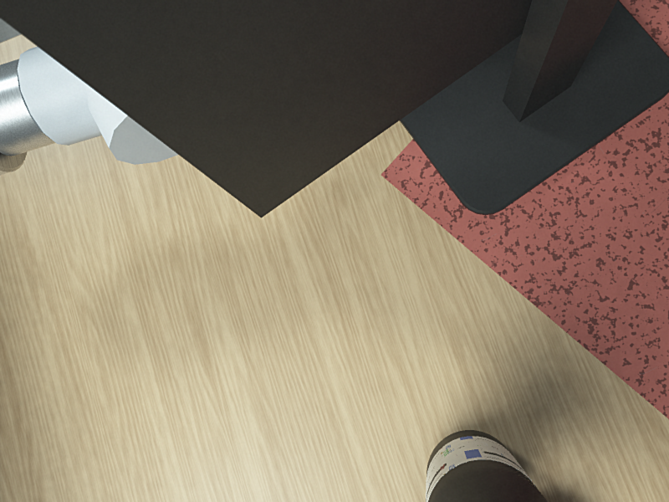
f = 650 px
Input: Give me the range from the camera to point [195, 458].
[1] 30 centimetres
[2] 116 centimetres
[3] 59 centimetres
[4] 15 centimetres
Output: 3
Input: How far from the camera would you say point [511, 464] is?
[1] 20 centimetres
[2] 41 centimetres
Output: 2
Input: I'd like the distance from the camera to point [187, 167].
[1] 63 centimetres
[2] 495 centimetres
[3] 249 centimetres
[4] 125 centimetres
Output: 1
